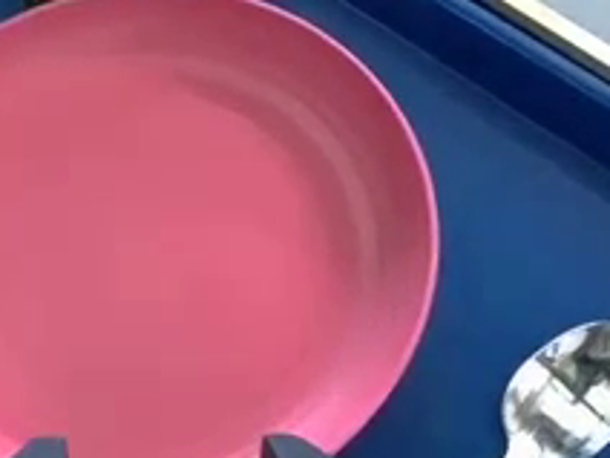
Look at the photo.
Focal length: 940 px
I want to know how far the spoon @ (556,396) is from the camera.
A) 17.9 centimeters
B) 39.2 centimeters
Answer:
B
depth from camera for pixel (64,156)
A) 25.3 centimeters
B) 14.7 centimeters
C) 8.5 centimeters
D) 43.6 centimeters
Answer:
D
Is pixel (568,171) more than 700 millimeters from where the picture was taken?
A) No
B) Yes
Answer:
A
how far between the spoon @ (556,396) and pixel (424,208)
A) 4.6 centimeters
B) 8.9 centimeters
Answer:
B
